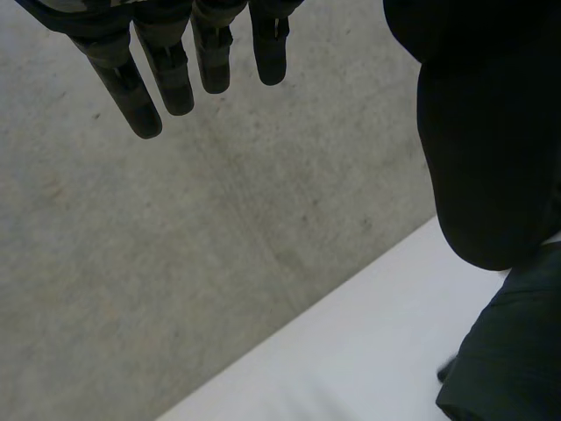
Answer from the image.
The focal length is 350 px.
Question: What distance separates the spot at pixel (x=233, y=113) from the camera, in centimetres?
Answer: ~64.6 cm

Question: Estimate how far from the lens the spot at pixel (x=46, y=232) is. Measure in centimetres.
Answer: ~54.2 cm

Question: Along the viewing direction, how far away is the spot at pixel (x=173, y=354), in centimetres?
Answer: ~58.5 cm

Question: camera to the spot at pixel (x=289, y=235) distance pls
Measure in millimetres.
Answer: ~663 mm

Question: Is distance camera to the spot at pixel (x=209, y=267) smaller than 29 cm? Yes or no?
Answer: no

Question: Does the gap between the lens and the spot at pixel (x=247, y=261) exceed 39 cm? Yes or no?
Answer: yes

